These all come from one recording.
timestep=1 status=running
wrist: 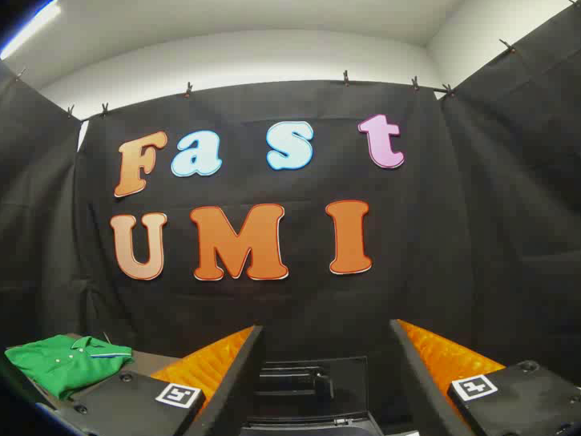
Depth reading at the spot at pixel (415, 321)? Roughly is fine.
37 inches
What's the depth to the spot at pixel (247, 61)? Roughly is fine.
60 inches
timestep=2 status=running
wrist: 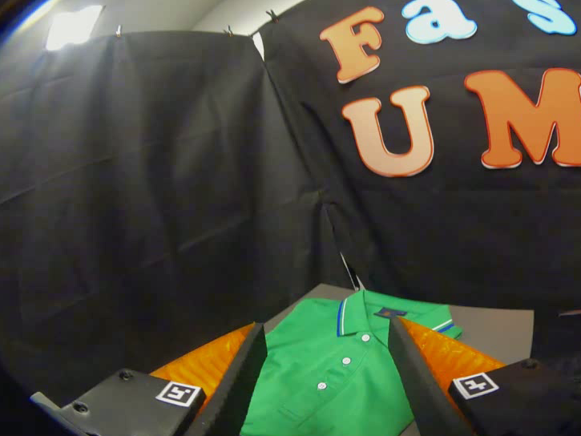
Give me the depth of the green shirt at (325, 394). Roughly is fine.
9 inches
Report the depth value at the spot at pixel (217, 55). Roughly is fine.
40 inches
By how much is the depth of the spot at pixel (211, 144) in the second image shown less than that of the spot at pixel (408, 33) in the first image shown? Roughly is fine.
25 inches
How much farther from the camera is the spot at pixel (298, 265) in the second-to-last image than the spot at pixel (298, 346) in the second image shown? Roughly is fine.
27 inches
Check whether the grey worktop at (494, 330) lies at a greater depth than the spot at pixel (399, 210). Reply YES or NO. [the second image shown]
NO
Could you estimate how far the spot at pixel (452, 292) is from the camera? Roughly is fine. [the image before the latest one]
37 inches
